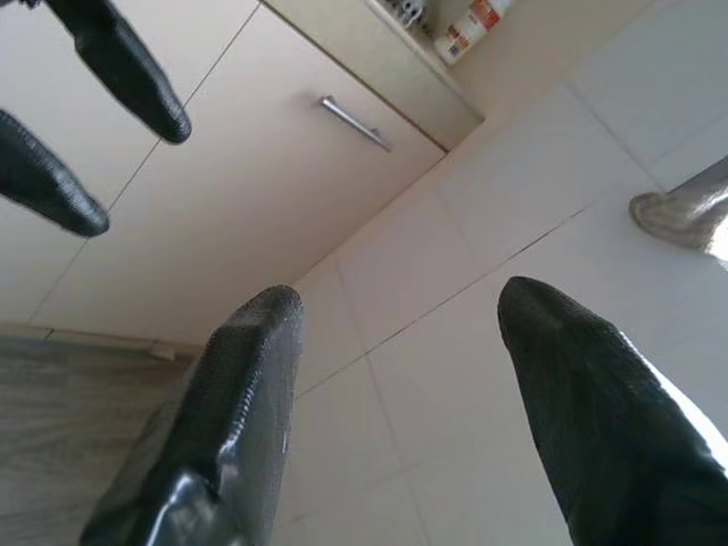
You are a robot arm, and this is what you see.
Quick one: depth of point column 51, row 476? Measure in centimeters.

It's about 76.6 cm away.

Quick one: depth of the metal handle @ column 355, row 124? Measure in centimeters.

It's about 62.9 cm away.

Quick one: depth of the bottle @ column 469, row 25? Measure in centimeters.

It's about 74.5 cm away.

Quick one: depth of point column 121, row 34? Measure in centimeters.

It's about 19.3 cm away.

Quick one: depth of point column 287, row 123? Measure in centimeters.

It's about 62.6 cm away.

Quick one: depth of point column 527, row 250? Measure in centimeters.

It's about 65.0 cm away.

